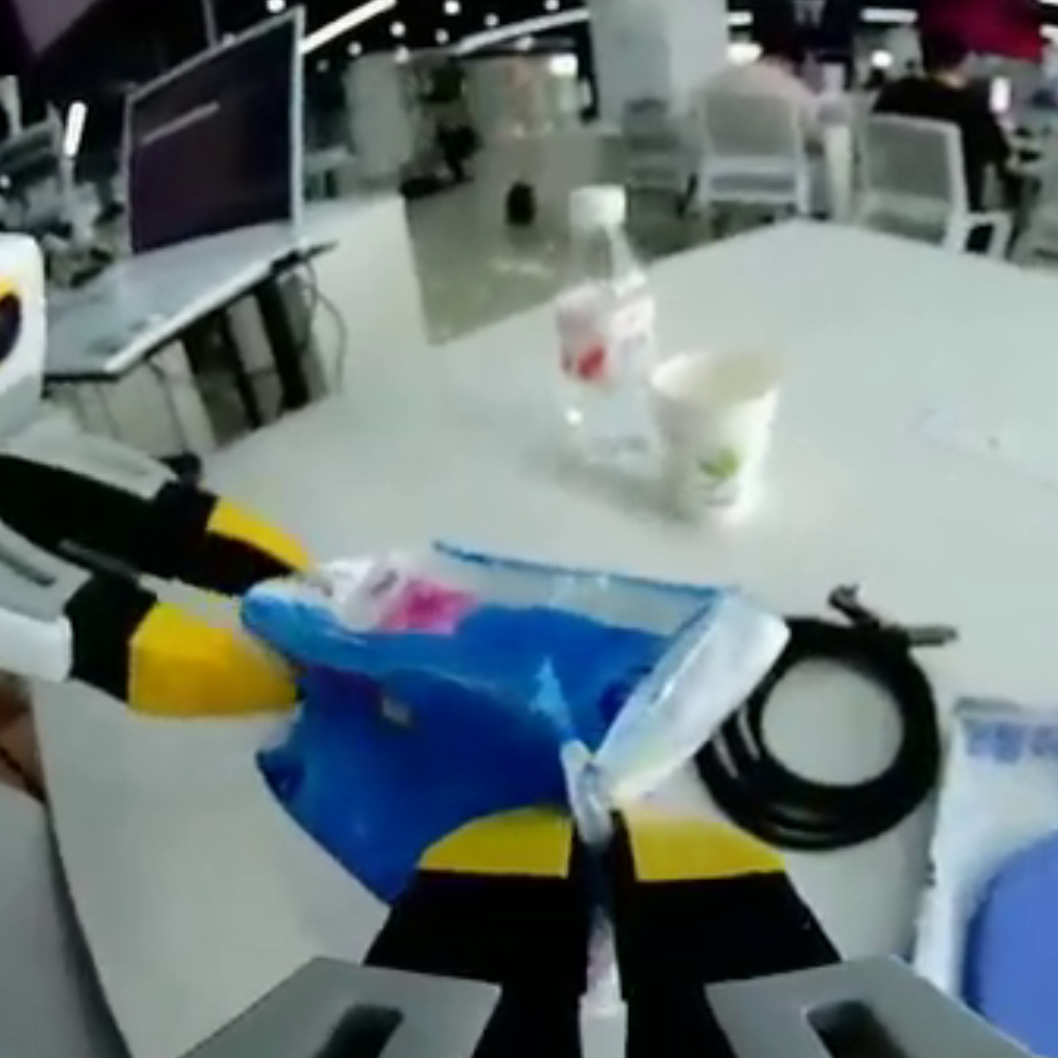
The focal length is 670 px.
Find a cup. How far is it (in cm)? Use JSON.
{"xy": [733, 441], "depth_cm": 34.0}
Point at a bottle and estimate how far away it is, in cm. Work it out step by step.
Location: (607, 299)
Endpoints: (557, 323), (654, 323)
Span in the image = 654 − 557 = 97 px
True span ≈ 5.8 cm
Distance = focal length × true span / span in the image = 670 × 5.8 / 97 = 40.1 cm
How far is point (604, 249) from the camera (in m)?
0.360
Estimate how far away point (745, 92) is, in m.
2.335
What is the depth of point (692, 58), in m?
4.171
